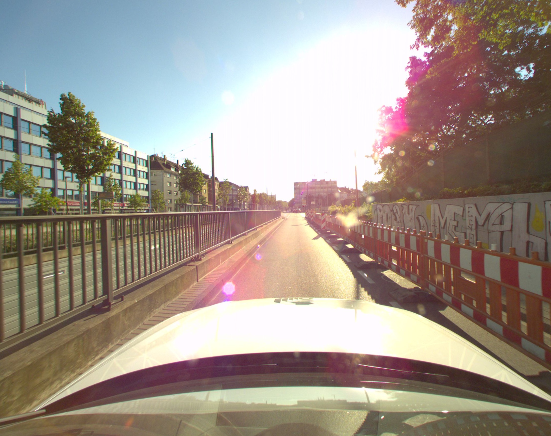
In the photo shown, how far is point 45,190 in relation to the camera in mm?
37199

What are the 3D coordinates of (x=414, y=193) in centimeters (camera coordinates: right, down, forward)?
(795, -139, 1309)

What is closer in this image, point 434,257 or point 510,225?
point 434,257

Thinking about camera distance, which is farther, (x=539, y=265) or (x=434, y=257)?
(x=434, y=257)

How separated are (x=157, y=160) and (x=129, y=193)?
77.5ft

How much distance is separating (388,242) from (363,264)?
1.06 metres

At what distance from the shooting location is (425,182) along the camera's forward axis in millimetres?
11600

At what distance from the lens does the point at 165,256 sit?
3929mm

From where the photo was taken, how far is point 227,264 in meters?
6.17

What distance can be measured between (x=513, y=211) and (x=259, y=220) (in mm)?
11084

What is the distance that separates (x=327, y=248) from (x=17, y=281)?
8183mm

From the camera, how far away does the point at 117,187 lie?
31767 mm

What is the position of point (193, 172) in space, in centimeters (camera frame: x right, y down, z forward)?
(-652, -358, 1942)

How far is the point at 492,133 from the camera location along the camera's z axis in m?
7.25

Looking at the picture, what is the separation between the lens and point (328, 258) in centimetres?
728

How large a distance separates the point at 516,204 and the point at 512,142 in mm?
3239

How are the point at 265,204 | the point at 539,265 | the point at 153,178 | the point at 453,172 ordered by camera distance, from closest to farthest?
the point at 539,265
the point at 453,172
the point at 265,204
the point at 153,178

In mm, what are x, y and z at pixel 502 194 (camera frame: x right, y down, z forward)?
(5273, -523, 5175)

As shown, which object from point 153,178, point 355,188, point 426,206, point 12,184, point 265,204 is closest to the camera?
point 426,206

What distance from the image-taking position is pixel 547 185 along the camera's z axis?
4.40 meters

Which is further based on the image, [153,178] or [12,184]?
[153,178]

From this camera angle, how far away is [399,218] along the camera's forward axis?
1068 cm

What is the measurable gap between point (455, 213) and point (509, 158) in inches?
93.1
